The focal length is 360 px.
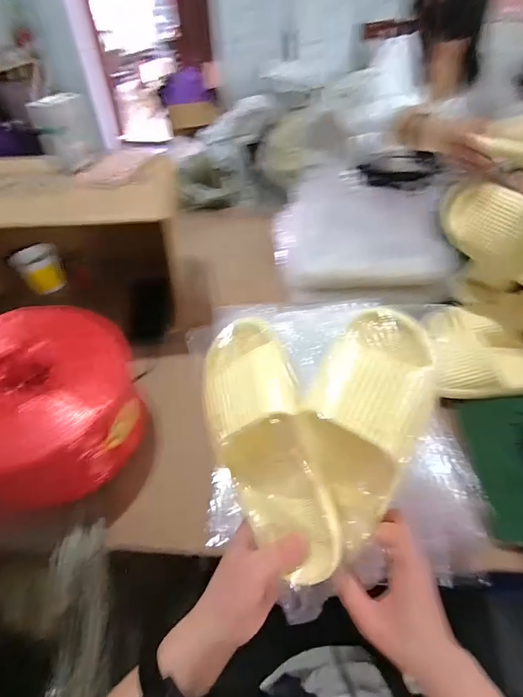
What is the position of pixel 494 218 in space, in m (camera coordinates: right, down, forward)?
(0.366, -0.205, 0.550)

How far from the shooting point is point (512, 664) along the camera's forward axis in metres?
1.01

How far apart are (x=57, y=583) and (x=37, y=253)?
0.61 m

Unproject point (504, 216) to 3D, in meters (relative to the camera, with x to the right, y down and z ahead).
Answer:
(0.374, -0.203, 0.538)

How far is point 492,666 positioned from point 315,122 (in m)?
2.77

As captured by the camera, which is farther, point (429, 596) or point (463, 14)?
point (463, 14)

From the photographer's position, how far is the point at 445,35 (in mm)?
921

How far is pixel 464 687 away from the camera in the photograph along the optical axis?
12.28 inches

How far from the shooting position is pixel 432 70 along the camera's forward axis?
3.227 ft

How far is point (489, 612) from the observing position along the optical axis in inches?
42.17

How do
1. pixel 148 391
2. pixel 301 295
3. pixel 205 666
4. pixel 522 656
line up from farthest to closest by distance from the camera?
pixel 522 656, pixel 301 295, pixel 148 391, pixel 205 666

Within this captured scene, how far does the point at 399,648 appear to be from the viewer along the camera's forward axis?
0.32 metres

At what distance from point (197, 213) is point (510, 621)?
1.62m

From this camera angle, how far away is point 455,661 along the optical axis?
1.051ft

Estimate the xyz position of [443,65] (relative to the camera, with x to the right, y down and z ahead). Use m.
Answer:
(0.508, -0.789, 0.966)

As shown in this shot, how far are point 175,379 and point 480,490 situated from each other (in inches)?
18.96

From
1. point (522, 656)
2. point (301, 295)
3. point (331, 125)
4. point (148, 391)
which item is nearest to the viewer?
point (148, 391)

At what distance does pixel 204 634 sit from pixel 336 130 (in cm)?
266.7

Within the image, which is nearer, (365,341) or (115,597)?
(365,341)

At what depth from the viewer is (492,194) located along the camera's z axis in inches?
21.42

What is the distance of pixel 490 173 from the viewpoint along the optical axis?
1.758 feet

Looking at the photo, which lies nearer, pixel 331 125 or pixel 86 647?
pixel 86 647

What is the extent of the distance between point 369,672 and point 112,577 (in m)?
0.34
